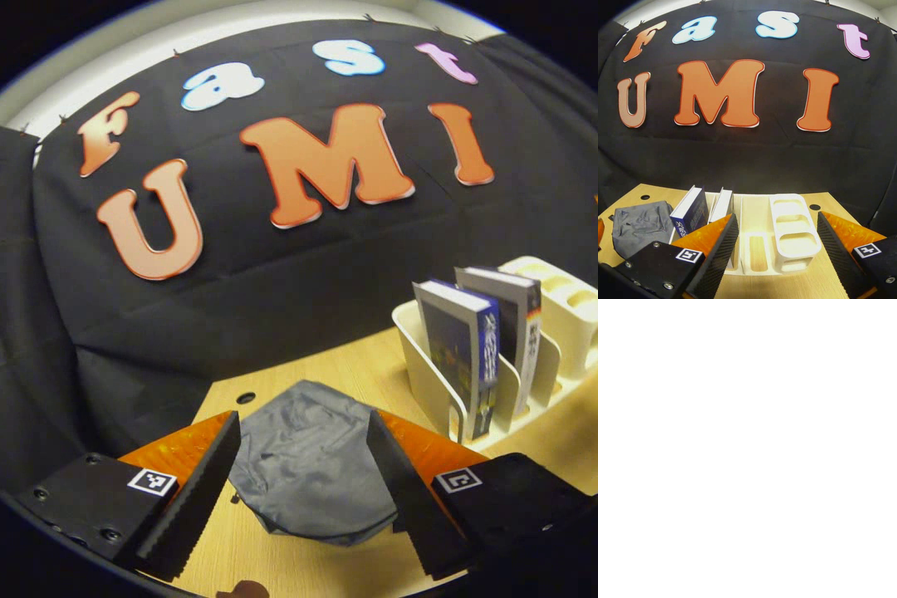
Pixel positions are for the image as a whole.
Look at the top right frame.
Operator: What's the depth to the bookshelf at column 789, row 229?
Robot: 328 mm
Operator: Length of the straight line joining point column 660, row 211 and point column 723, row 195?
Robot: 367 mm
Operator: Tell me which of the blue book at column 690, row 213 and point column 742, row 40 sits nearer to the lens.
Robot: the blue book at column 690, row 213
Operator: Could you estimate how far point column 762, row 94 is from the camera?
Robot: 558 mm
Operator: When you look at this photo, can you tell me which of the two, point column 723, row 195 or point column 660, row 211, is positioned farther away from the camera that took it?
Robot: point column 660, row 211
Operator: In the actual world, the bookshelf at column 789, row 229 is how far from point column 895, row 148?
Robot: 799 mm
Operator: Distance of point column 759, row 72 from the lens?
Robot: 522 mm
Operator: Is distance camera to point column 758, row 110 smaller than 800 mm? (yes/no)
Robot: yes
